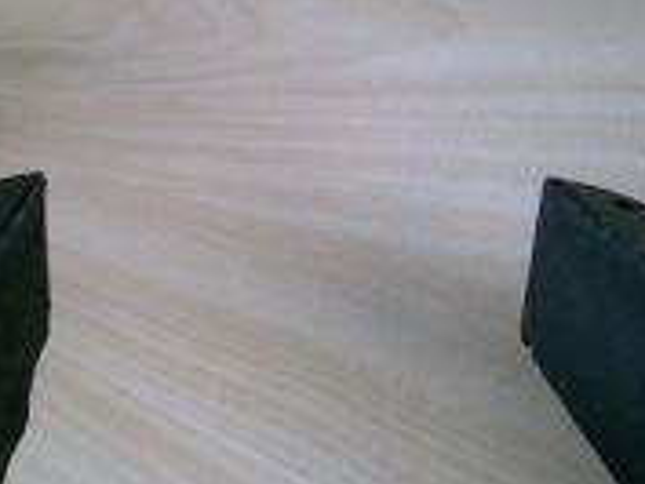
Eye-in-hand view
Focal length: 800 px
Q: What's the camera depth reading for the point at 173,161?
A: It's 20.4 centimeters away.
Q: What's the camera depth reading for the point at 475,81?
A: It's 16.3 centimeters away.
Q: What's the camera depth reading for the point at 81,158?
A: It's 22.7 centimeters away.
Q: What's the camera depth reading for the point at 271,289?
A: It's 17.2 centimeters away.
